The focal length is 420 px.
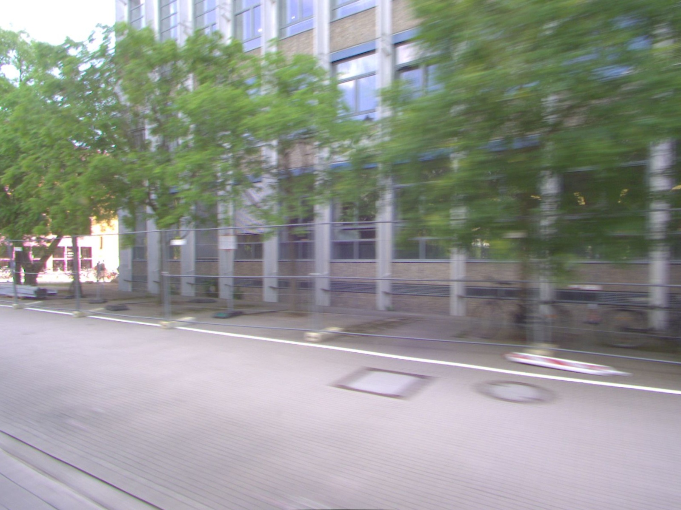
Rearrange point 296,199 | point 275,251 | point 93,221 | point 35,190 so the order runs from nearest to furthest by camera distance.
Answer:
point 296,199 → point 93,221 → point 35,190 → point 275,251

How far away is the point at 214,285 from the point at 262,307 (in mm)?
8630

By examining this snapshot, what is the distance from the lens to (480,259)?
1374cm

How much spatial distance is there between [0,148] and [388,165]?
14844mm

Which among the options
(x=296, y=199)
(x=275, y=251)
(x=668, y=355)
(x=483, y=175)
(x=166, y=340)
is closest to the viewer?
(x=483, y=175)

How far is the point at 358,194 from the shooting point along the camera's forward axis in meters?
6.84

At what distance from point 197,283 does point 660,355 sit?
1901 cm

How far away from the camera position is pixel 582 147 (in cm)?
490

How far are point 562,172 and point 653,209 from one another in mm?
1332

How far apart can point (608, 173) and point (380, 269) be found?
10035 mm

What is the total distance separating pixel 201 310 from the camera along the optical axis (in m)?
11.1

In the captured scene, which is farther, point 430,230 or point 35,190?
point 35,190

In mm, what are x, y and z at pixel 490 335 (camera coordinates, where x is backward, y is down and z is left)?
(-7822, 1459, -2818)

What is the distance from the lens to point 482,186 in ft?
17.5

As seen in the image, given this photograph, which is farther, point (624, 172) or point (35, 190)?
point (35, 190)

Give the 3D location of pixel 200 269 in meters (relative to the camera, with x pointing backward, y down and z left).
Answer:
(-20.88, 0.69, 7.00)

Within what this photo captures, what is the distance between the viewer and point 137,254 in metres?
24.2

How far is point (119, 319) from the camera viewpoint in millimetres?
9637

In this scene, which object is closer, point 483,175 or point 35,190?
point 483,175

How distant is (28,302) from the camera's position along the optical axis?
1224 cm

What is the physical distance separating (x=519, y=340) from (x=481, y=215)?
344 cm

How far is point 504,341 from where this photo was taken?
7259 mm

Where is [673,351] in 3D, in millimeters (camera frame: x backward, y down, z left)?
(-6523, 1459, -5230)
